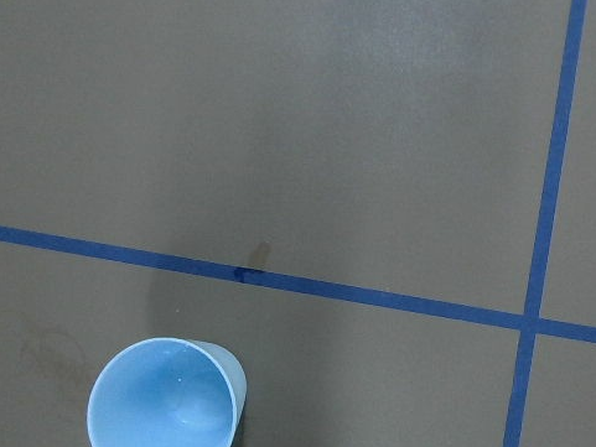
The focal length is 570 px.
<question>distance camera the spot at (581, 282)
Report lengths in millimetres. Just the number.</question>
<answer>352</answer>
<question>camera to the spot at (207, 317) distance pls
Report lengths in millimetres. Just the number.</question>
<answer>374</answer>
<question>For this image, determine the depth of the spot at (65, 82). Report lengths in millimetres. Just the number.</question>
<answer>394</answer>
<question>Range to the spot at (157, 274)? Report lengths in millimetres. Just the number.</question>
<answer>379</answer>
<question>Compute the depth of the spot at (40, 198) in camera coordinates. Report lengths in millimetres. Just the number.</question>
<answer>390</answer>
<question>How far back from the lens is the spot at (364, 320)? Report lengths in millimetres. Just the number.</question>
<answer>364</answer>
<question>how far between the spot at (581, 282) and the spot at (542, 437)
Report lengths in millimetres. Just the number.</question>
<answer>101</answer>
